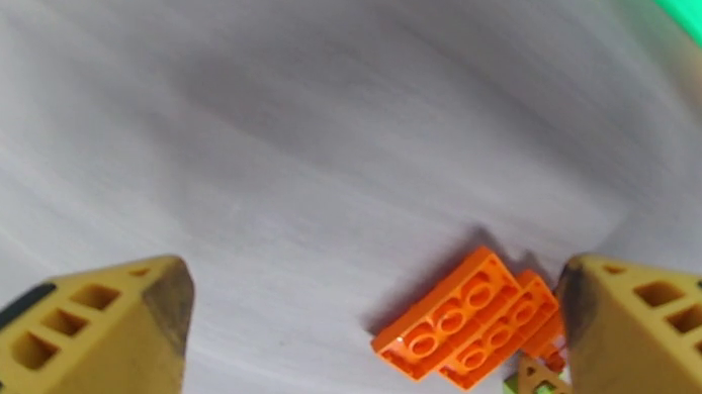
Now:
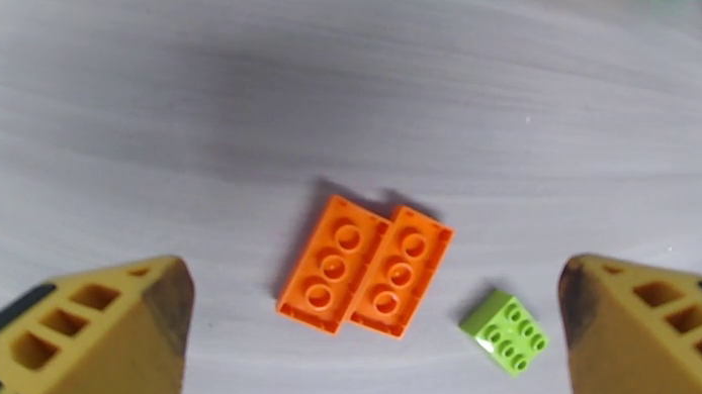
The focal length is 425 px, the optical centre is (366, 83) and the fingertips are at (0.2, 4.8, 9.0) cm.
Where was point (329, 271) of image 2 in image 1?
[443, 320]
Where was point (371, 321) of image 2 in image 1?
[454, 374]
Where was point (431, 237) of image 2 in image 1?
[538, 307]
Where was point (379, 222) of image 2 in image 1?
[510, 284]
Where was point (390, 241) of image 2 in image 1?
[510, 305]
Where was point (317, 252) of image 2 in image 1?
[444, 301]
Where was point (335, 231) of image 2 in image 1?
[469, 283]
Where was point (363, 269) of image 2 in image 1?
[473, 325]
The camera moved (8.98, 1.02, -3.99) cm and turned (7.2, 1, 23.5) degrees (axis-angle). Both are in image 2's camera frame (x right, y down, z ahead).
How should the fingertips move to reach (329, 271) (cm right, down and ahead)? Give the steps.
Match in image 1: (443, 320)
Lens distortion: too large to triangulate
Depth by eye ≈ 18.5 cm
Right of the camera ≈ -1.8 cm
Down from the camera ≈ 8.9 cm
From the fingertips = (right, down, depth) - fingertips = (-1.8, 8.9, 18.5) - (0.2, 4.8, 9.0) = (-2.0, 4.1, 9.5) cm
If I closed now, would that point be between the fingertips? no
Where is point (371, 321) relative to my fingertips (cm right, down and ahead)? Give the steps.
Match in image 1: (454, 374)
Lens distortion: too large to triangulate
Depth by eye ≈ 18.3 cm
Right of the camera ≈ 0.3 cm
Down from the camera ≈ 11.8 cm
From the fingertips = (right, down, depth) - fingertips = (0.3, 11.8, 18.3) - (0.2, 4.8, 9.0) = (0.1, 7.0, 9.3) cm
If I closed now, would that point be between the fingertips? no
